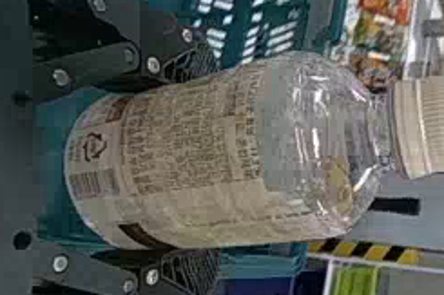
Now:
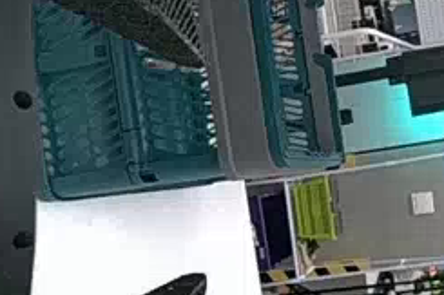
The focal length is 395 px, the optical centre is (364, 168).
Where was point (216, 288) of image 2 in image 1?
out of view
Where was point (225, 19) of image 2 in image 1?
out of view
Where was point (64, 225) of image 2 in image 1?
out of view
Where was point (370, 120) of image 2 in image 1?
out of view
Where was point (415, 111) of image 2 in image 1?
out of view
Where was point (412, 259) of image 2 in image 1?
out of view
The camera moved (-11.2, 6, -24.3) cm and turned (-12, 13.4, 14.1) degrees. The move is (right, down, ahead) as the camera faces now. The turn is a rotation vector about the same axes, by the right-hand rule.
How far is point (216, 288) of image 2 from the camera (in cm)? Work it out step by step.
Match in image 1: out of view, so can't triangulate
Estimated depth ≈ 67.1 cm
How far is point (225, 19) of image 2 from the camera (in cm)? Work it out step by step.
Match in image 1: out of view, so can't triangulate
Estimated depth ≈ 33.8 cm
